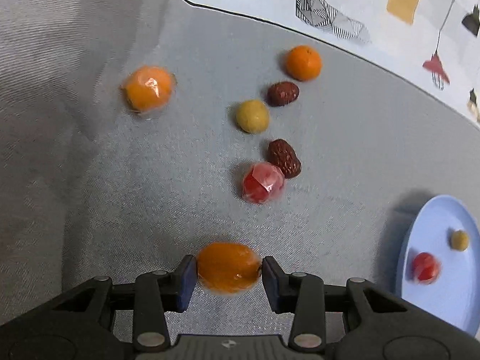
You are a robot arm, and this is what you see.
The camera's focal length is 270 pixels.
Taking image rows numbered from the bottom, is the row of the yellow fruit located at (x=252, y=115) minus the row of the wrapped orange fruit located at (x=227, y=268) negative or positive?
positive
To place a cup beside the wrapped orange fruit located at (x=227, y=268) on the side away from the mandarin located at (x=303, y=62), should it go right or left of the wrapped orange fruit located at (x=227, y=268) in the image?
left
